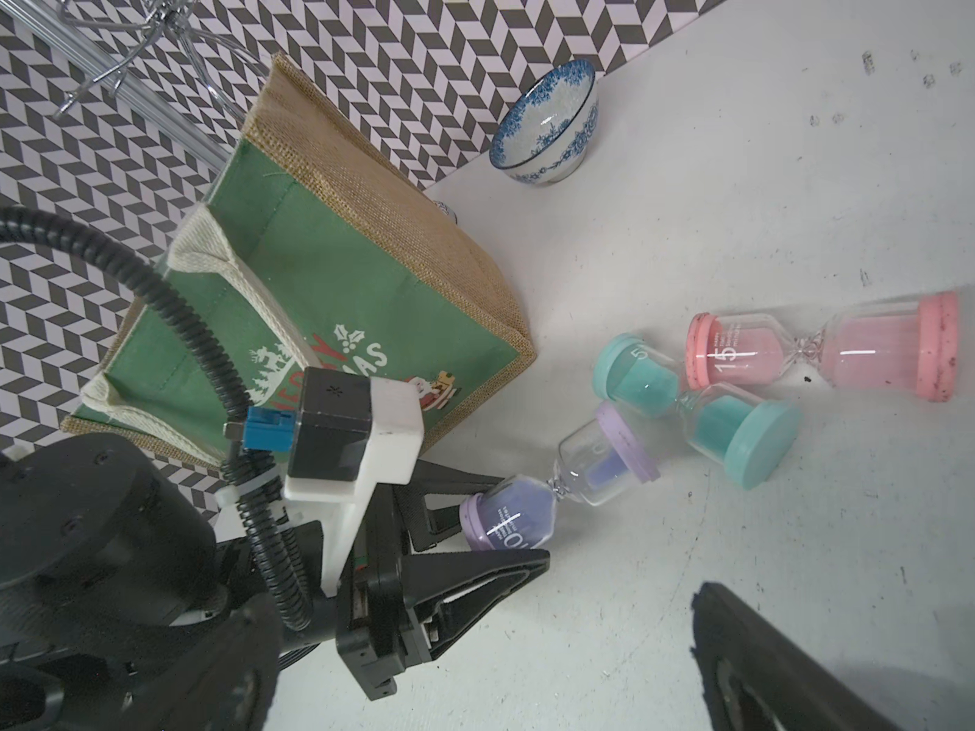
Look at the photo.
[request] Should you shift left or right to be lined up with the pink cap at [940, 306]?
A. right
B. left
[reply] A
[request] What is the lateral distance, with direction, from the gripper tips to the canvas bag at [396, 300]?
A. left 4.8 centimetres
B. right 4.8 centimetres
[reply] A
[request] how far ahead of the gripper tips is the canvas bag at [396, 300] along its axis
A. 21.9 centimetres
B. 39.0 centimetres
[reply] A
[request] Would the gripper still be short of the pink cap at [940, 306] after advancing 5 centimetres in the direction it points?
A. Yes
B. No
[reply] A
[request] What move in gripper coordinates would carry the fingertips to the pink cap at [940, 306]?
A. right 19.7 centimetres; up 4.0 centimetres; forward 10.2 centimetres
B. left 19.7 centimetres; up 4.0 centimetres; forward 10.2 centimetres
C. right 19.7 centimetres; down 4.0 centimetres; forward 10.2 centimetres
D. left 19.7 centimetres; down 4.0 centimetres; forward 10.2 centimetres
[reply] A
